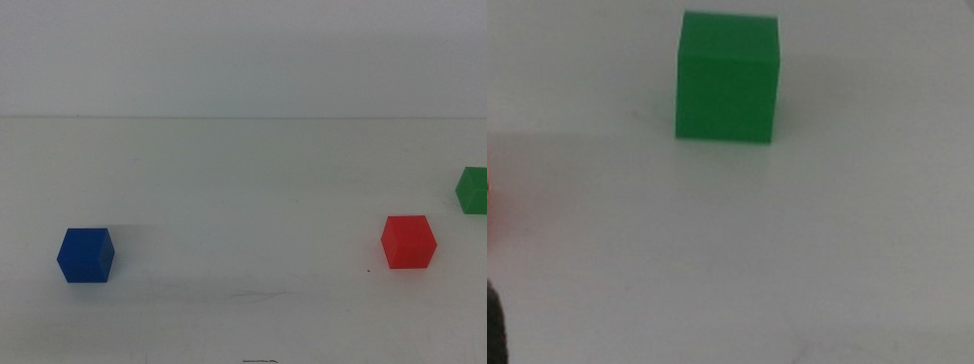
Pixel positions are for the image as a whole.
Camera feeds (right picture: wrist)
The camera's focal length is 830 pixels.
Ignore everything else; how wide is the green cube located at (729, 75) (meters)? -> Around 0.050 m
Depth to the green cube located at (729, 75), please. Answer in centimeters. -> Around 41.6 cm
